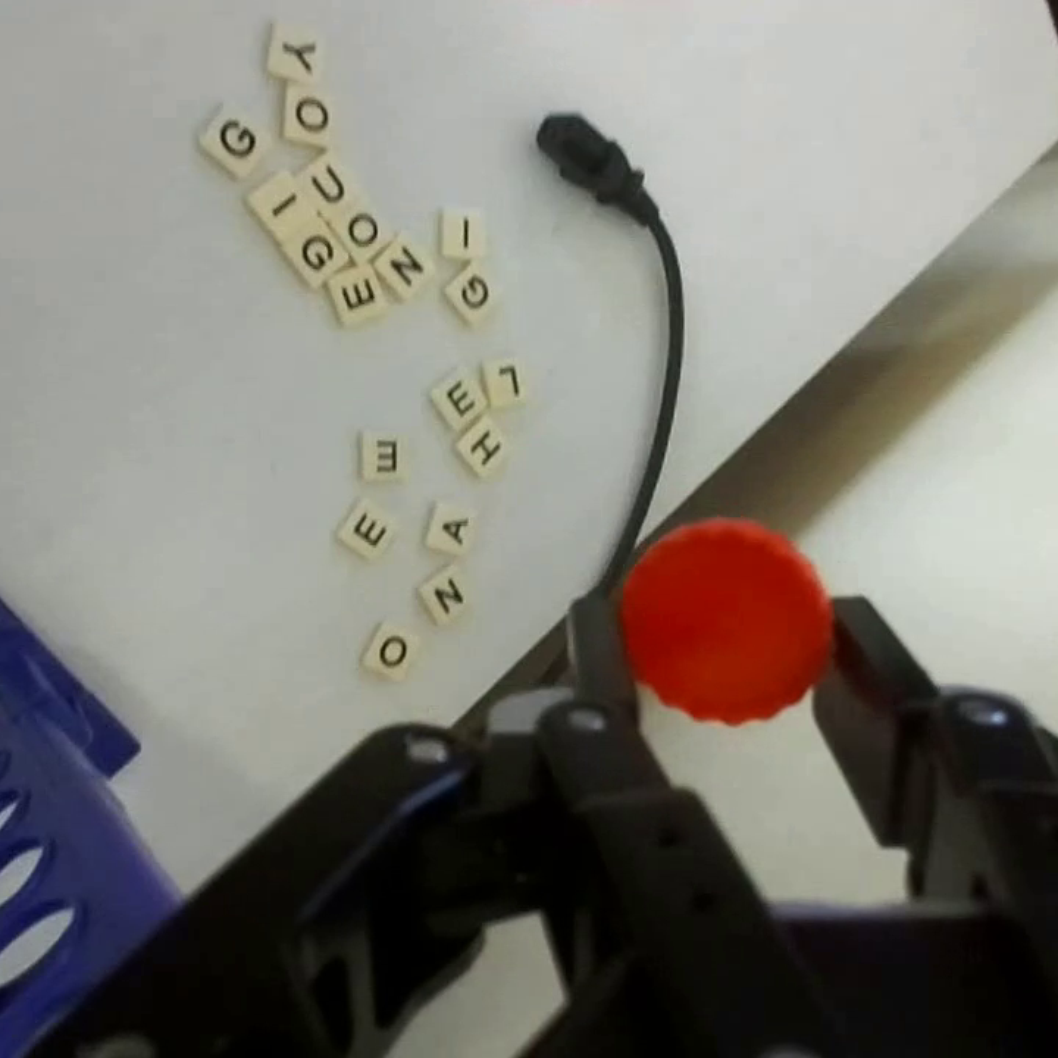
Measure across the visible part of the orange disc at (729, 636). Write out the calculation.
Real span ≈ 2.9 cm
Edges: (707, 520), (745, 720)
Span in the image = √((745 − 707)² + (720 − 520)²) = 204 px
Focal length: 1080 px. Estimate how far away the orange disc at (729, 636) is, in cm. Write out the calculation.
Depth = focal length × real span / span in the image = 1080 × 2.9 / 204 = 15.4 cm
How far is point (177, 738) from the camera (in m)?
0.376
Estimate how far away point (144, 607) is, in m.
0.365
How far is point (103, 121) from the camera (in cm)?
34.2
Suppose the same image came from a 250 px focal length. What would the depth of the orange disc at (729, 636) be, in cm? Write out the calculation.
Depth = focal length × real span / span in the image = 250 × 2.9 / 204 = 3.6 cm
